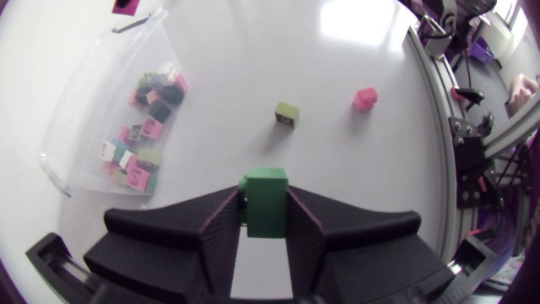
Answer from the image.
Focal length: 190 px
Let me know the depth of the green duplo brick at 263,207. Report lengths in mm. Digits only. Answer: 85
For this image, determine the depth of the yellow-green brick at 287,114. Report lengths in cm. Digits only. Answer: 26.3
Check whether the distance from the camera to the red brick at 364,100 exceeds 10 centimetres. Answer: Yep
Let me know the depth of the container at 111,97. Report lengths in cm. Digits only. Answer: 15.7
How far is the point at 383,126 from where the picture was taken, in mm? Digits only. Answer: 266
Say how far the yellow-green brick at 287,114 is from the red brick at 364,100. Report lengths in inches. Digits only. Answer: 4.8
